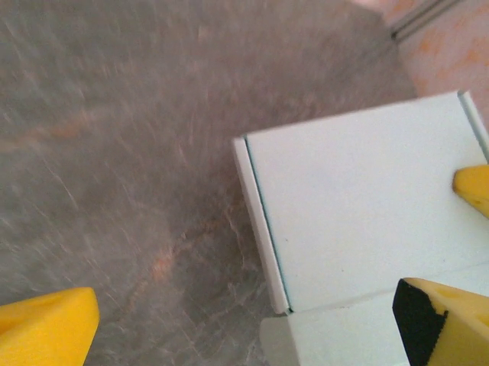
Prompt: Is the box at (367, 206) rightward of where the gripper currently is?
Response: yes

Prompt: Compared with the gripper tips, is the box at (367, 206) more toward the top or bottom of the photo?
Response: top

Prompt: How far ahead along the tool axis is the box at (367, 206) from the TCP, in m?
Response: approximately 0.080 meters

